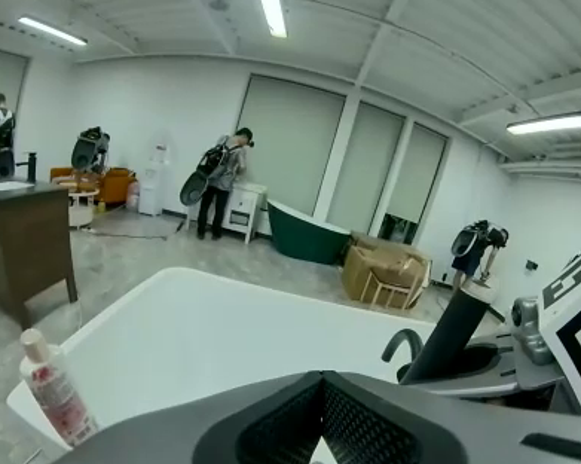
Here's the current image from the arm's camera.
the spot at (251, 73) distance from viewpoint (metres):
3.18
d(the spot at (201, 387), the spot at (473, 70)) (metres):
3.60
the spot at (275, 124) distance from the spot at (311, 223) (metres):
1.70
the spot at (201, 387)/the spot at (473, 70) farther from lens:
spot at (473, 70)
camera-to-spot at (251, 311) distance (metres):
0.86
